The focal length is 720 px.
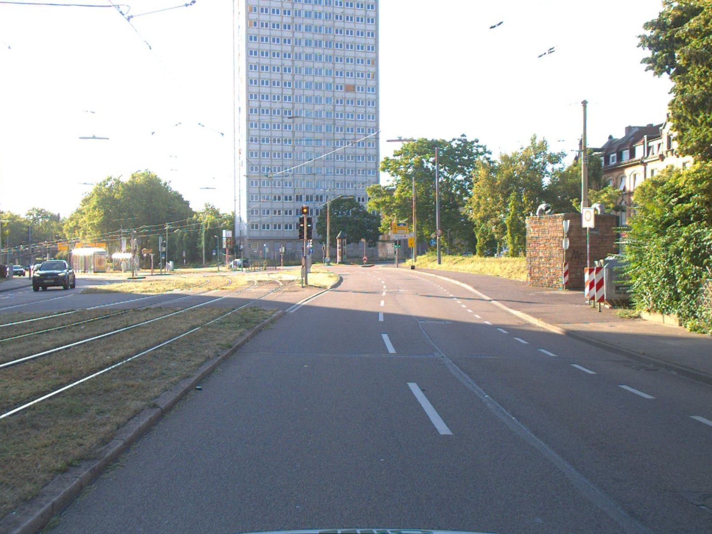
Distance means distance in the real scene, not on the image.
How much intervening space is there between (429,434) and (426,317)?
1360cm

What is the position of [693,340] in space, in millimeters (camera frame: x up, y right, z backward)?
(-1382, 6682, -14424)

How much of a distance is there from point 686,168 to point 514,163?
56.5m

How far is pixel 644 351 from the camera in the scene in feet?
42.5

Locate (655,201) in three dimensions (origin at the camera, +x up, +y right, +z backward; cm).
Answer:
(161, 774, -1874)

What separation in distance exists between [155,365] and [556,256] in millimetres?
28799

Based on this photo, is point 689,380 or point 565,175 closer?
point 689,380

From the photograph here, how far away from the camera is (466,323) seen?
19030mm

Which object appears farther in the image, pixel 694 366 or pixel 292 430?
pixel 694 366

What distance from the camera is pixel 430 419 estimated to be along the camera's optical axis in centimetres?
743

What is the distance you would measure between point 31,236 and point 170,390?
213 ft

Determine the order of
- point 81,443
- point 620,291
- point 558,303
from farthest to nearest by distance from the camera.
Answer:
point 558,303 > point 620,291 > point 81,443

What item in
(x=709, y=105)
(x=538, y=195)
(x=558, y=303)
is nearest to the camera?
(x=709, y=105)

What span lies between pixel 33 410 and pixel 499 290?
29.4 meters

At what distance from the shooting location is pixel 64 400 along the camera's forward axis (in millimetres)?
7288

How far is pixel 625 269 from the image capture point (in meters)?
22.6

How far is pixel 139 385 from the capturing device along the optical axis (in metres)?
8.32

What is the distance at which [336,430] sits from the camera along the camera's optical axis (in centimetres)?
695

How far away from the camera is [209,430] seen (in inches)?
267

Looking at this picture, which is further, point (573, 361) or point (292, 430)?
point (573, 361)

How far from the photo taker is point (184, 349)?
11945mm

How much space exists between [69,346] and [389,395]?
21.0ft

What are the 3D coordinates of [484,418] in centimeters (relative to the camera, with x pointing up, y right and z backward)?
(-150, 133, -748)
